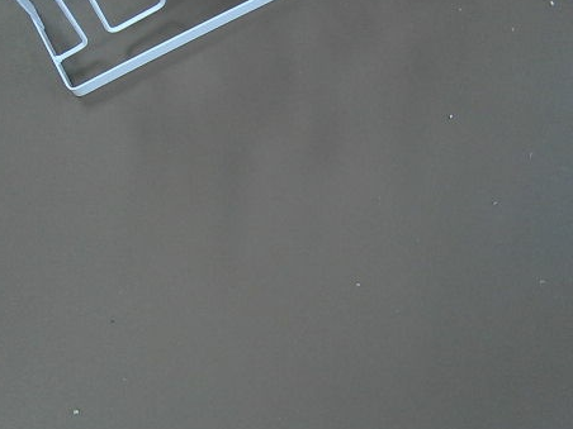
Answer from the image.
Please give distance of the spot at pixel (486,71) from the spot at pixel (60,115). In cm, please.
29.8 centimetres
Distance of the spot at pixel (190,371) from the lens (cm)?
38.9 centimetres
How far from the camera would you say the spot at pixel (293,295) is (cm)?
39.5 centimetres
